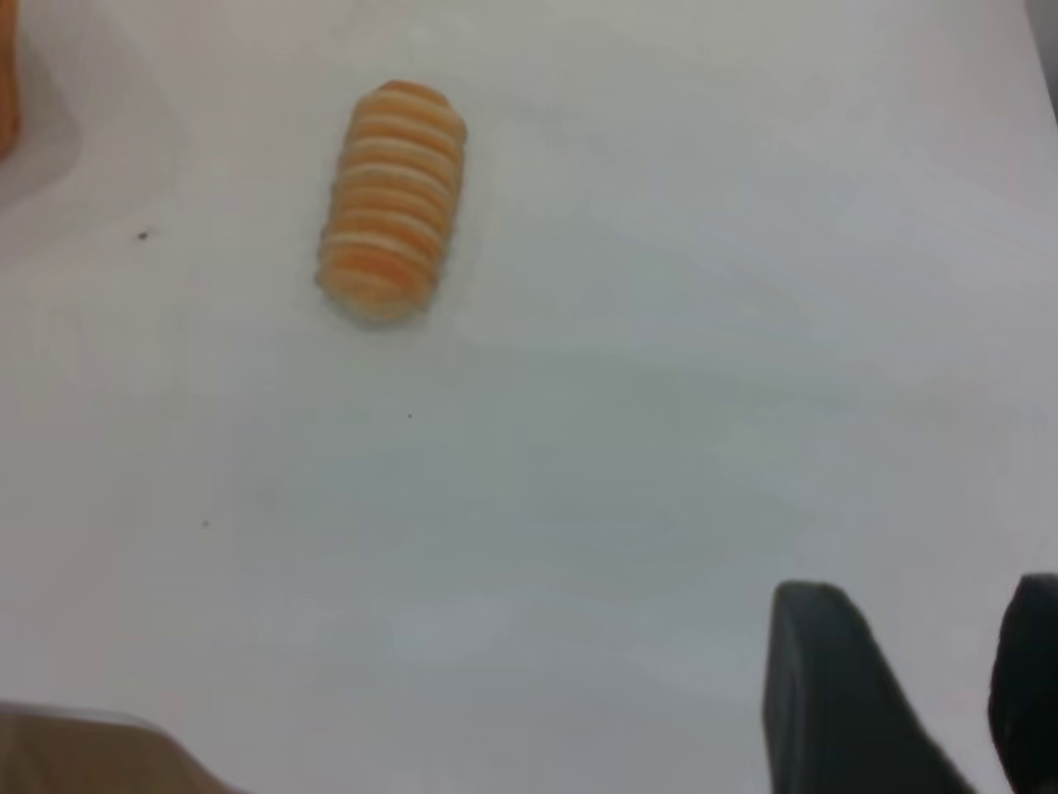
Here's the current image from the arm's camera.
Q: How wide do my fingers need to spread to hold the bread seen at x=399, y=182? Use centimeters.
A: 6.2 cm, roughly.
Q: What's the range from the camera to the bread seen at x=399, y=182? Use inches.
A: Roughly 20.1 in.
